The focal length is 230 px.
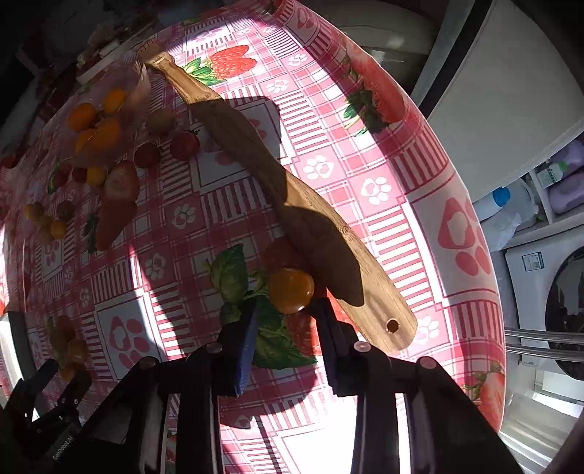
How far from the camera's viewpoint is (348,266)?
4.72 inches

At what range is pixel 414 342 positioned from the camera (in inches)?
4.47

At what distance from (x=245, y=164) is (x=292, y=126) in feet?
0.15

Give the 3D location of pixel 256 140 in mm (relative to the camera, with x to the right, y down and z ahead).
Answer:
(-20, -74, 139)

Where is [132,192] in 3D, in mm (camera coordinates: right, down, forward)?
(-128, -47, 151)

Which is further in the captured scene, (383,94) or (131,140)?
(131,140)

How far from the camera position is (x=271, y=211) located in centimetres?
13.8

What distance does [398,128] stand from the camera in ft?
0.37

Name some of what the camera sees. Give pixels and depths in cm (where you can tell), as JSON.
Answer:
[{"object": "wooden board", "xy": [256, 146], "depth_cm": 13.9}, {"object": "orange tomato", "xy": [291, 291], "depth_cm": 11.4}, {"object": "washing machine", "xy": [548, 292]}]

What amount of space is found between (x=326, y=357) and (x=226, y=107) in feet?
0.59

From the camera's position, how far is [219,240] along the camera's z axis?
0.450 feet

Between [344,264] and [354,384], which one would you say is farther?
[344,264]

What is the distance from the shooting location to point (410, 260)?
0.391 ft

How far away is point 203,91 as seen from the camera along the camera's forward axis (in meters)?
0.15

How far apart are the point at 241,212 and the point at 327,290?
71 mm

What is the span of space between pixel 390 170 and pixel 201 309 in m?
0.15

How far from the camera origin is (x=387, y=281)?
117 mm

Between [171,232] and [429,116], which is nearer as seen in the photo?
[171,232]
